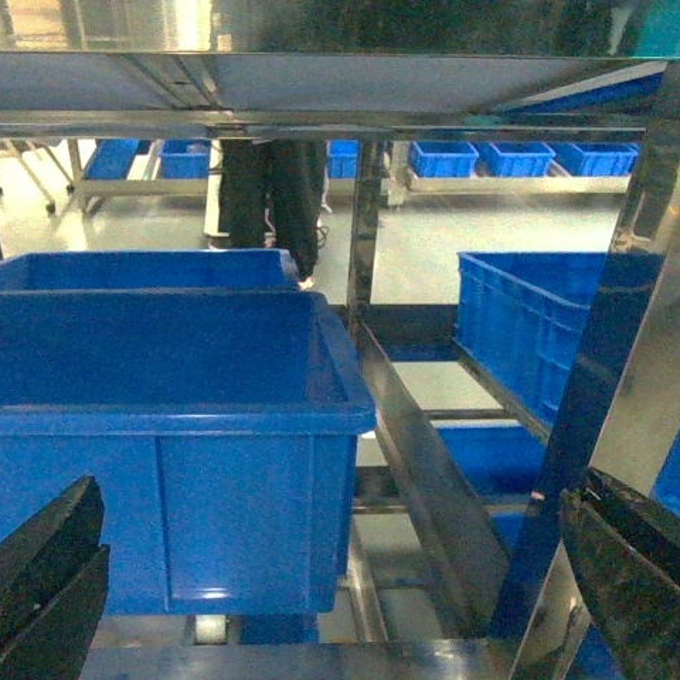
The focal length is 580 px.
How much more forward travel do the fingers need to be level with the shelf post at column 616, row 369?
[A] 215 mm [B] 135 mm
[B]

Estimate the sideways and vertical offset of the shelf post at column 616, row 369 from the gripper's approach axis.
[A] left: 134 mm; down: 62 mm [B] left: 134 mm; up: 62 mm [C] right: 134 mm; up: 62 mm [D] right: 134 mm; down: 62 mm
[D]

